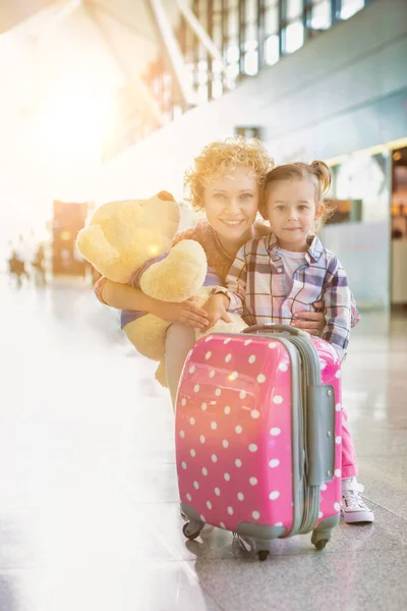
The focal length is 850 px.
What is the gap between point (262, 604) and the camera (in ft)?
7.66

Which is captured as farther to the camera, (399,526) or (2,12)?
(2,12)

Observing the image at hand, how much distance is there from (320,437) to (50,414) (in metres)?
3.04

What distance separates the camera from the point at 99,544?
9.42 feet

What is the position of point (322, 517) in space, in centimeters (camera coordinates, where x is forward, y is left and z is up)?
(271, -38, -68)

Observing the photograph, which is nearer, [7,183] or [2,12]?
[2,12]

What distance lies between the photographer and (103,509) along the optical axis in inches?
130

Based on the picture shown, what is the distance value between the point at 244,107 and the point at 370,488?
891 inches

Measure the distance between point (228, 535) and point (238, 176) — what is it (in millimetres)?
1297

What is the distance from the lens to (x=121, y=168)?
46594mm

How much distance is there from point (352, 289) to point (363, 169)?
2705 millimetres

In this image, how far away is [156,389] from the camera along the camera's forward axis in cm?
652

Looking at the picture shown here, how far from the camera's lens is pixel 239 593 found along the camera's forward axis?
7.91 ft

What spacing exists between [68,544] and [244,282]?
3.66 ft

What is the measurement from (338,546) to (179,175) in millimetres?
30878

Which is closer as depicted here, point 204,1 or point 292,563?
point 292,563

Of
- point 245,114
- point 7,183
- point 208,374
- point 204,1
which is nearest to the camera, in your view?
point 208,374

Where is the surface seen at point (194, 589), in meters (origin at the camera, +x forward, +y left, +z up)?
(2.45, 0.02, -0.81)

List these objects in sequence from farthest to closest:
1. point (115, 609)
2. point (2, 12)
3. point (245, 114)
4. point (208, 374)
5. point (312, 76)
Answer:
point (245, 114), point (312, 76), point (2, 12), point (208, 374), point (115, 609)

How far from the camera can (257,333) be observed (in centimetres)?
280

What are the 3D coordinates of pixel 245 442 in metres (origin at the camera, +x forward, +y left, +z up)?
(2.55, -0.13, -0.41)

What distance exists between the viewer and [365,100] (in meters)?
17.7

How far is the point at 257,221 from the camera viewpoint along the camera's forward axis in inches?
137
